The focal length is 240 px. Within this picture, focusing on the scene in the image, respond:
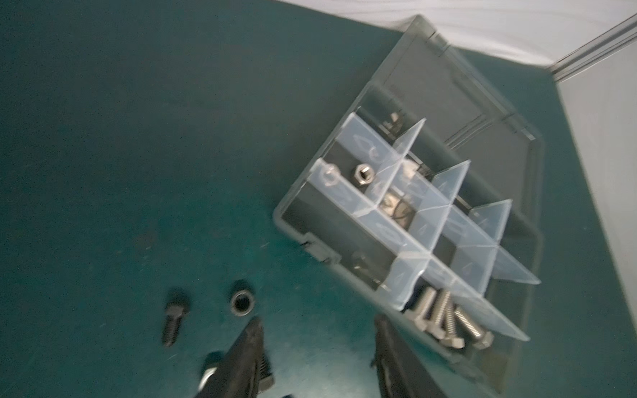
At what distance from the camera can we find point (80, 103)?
9.13 inches

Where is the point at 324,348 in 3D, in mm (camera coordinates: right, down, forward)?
(6, 143, 249)

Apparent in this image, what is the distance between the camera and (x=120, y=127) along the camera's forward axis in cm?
23.8

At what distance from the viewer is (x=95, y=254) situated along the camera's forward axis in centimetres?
21.0

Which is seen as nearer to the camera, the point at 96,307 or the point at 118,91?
the point at 96,307

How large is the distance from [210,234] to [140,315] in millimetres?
83

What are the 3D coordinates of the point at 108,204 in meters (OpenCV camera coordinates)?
(-0.192, 0.005, 0.221)

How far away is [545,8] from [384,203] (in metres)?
0.42

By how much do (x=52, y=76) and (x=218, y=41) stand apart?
0.530 feet

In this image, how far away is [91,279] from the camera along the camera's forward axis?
20.6 centimetres

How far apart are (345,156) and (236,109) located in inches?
5.47

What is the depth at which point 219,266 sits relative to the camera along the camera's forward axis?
237mm

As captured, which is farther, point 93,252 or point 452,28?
point 452,28

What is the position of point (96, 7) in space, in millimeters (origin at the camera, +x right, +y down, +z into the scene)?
(-238, -192, 256)

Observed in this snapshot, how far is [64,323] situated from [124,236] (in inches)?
2.85

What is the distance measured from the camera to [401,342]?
83mm

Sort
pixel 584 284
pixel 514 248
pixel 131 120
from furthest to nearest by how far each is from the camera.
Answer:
pixel 584 284, pixel 514 248, pixel 131 120

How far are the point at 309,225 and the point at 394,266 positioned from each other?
0.11 metres

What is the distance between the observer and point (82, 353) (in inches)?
7.66

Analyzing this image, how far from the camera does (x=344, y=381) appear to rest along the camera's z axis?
24.8 cm

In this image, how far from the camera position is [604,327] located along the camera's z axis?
1.248 feet

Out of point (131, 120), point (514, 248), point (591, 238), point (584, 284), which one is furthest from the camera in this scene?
point (591, 238)

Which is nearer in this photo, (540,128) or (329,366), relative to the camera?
(329,366)
